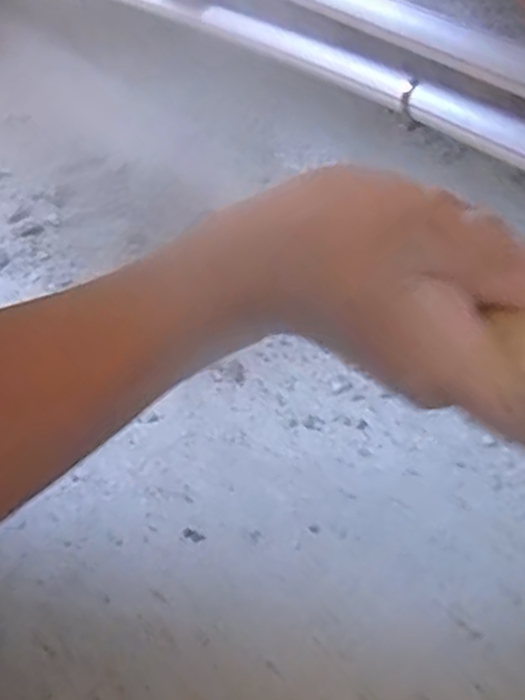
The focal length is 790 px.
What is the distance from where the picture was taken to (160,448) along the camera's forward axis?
481 mm

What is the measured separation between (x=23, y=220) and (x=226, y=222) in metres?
0.420

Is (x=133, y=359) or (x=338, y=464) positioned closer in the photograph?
(x=133, y=359)

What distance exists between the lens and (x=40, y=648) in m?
0.391

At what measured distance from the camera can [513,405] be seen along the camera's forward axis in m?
0.250

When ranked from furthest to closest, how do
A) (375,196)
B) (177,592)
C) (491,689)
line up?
(177,592), (491,689), (375,196)

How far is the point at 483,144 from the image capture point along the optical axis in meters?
0.389

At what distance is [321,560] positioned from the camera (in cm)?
42.0

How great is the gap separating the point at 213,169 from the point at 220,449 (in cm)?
26.5

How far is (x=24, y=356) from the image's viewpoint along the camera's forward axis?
309 mm

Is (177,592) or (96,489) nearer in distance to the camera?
(177,592)

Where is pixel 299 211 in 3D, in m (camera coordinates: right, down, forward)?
(0.013, -0.051, 0.289)

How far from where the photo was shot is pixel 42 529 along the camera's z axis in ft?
1.442

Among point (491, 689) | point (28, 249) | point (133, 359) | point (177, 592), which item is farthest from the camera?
point (28, 249)

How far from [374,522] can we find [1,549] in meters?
0.204

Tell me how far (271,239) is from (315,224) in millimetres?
18

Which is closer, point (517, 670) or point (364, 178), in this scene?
point (364, 178)

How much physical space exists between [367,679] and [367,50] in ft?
1.085

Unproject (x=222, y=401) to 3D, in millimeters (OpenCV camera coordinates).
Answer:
(-26, 33, 506)

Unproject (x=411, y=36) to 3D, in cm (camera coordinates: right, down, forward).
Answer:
(7.4, -15.6, 39.4)

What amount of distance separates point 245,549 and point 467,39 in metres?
0.278

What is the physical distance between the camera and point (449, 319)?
25.9 cm

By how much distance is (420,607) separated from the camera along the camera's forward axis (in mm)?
398
